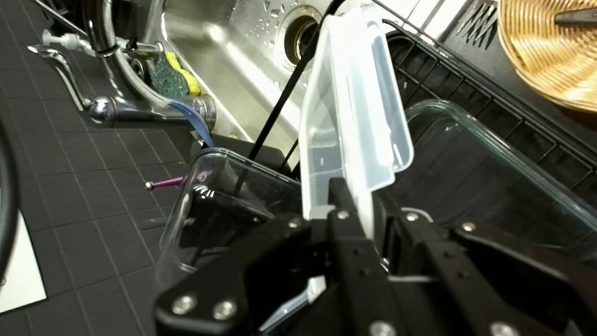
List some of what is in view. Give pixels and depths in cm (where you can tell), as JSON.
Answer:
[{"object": "translucent white plastic lid", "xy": [354, 108], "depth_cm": 16.8}, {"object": "clear container", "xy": [229, 201]}, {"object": "clear glass dish", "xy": [502, 149]}, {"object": "black dish rack", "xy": [470, 86], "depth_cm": 27.4}]

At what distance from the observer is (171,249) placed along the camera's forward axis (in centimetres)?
37.9

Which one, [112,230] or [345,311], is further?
[112,230]

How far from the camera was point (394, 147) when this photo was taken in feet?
0.526

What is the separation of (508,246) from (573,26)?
0.246 m

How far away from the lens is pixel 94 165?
0.567m

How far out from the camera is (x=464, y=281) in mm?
87

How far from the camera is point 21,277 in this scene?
1.286ft

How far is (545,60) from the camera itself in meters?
0.253

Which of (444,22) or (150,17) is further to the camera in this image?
(150,17)

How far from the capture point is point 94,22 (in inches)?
16.21

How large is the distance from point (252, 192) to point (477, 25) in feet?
0.864

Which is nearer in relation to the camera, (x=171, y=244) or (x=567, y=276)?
(x=567, y=276)

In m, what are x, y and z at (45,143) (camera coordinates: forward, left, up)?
(0.562, 0.417, 0.041)

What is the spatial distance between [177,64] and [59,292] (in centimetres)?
40.7

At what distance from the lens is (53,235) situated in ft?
1.466

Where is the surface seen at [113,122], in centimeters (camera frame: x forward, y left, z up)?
(47.8, 26.0, 6.4)

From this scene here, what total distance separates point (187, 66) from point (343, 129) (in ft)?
1.758
